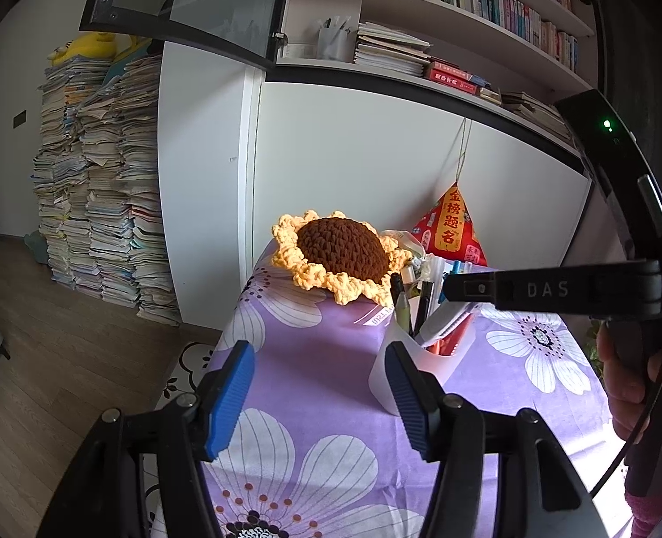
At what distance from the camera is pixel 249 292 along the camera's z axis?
14.02 inches

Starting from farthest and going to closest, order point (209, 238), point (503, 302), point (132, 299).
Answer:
point (132, 299) → point (209, 238) → point (503, 302)

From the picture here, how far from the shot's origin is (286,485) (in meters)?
0.16

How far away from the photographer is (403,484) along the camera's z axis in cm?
17.0

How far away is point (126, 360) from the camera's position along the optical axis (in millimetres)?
730

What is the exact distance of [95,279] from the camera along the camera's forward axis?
878 mm

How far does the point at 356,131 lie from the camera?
0.59m

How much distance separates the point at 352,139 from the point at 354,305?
42.6 cm

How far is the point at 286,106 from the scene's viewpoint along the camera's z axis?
561mm

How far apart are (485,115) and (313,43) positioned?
484 mm

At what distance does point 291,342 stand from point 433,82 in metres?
0.66

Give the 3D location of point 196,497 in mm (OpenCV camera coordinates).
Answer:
(-28, 48, 38)

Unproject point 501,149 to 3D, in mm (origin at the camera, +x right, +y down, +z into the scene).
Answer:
(459, -322, 584)

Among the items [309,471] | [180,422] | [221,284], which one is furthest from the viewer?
[221,284]

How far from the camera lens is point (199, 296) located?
30.95 inches

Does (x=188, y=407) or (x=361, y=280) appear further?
(x=361, y=280)

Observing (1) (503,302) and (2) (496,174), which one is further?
(2) (496,174)

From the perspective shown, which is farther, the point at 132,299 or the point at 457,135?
the point at 132,299

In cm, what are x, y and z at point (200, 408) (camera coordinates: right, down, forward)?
(-4.0, 4.3, 6.9)

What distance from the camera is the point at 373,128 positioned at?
585 mm

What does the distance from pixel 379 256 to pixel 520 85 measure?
1.04 m

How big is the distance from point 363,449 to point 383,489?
42 millimetres

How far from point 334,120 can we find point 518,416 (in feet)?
2.14
